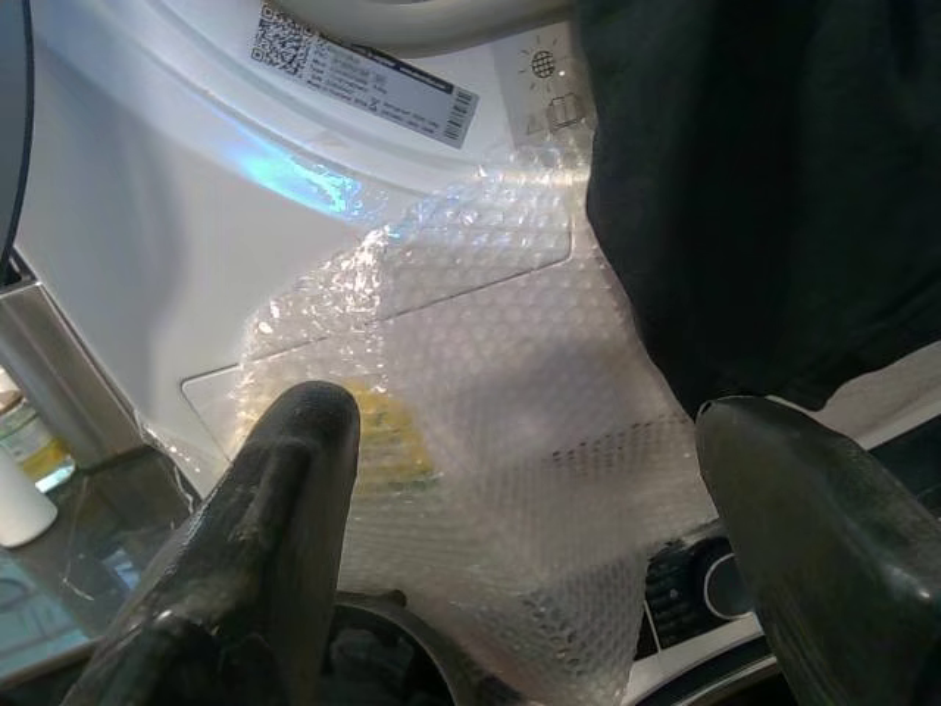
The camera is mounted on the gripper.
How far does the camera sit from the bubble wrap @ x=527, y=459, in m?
0.280 meters
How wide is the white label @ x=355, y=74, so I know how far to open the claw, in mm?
21 millimeters
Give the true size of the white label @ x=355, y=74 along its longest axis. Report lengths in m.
0.083 meters
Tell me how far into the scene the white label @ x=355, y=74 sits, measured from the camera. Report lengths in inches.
8.6 inches
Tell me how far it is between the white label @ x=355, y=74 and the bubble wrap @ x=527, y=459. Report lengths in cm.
18.0 centimeters
